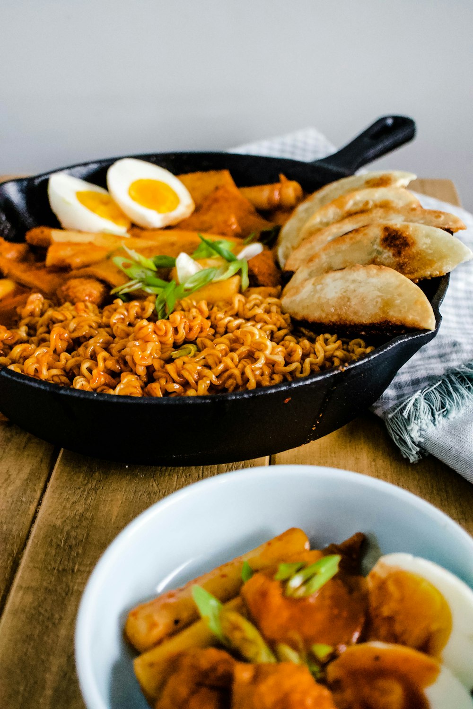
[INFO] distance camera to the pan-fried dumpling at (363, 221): 40.0 centimetres
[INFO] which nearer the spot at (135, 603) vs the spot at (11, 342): the spot at (135, 603)
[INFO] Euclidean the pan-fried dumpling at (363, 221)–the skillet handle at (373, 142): 13.7 centimetres
